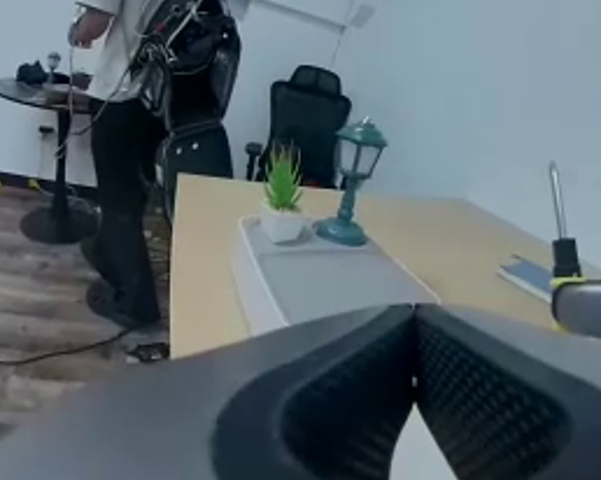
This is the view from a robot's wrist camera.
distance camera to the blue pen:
Not in this picture
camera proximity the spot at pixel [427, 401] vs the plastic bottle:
Plastic bottle not found
